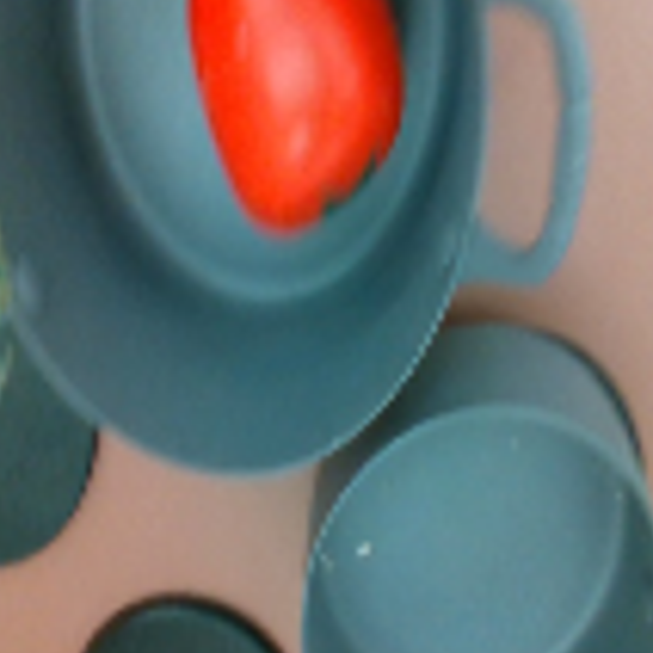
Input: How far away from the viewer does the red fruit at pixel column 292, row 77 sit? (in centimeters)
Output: 21.3 cm or so.
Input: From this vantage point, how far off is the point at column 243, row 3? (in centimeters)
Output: It's roughly 21.1 cm from the lens.
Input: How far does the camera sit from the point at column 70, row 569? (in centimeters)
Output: Somewhere near 30.7 cm.
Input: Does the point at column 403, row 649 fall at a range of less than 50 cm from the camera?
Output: yes
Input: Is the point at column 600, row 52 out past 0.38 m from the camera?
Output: no
